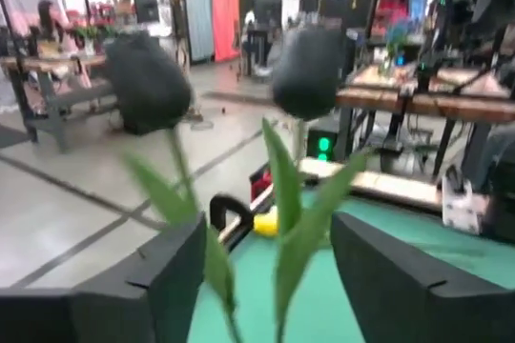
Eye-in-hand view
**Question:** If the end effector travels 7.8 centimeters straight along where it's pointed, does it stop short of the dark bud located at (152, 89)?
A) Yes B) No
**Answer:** B) No

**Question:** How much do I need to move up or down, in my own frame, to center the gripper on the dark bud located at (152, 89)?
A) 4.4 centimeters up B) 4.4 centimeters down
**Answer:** A) 4.4 centimeters up

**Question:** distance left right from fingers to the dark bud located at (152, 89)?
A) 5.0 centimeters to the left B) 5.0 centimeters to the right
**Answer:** A) 5.0 centimeters to the left

